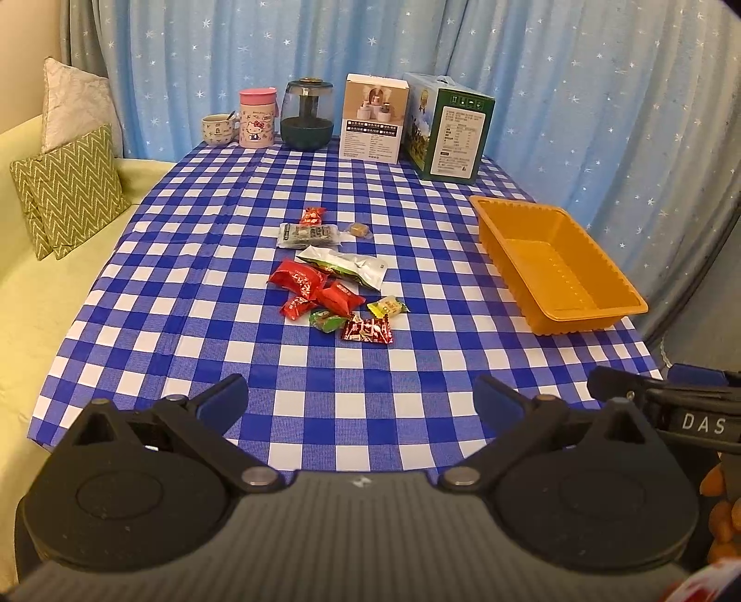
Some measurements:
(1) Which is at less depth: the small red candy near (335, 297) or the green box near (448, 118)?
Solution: That would be the small red candy.
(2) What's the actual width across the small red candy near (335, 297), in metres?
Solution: Probably around 0.041 m.
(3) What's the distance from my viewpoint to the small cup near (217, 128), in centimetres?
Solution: The depth is 70.8 cm.
